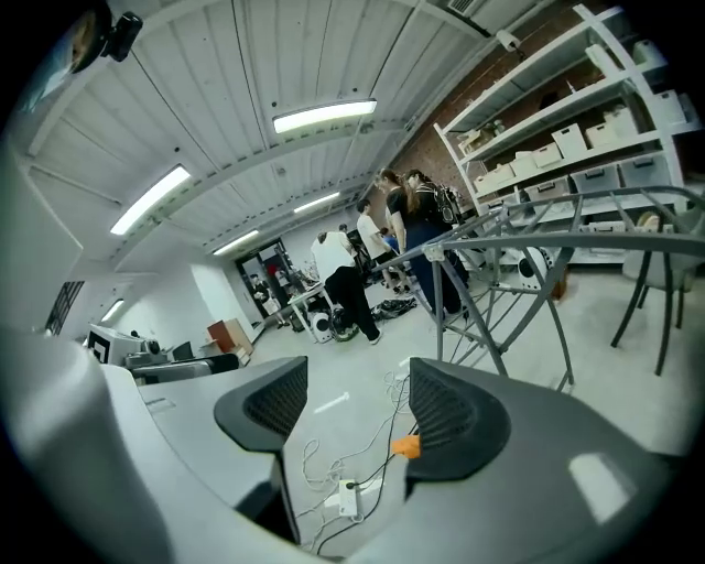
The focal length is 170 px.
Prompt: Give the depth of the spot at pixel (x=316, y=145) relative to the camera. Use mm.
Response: ~2043 mm.

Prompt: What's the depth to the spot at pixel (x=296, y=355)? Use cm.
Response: ~230 cm.

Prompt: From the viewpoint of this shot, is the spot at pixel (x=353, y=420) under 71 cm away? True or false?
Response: False.

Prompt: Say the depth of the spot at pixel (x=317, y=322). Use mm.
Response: ~2300 mm.

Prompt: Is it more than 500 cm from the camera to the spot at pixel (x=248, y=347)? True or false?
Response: False.

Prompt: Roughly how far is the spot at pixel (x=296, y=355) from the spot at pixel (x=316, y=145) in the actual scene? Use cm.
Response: ~313 cm.

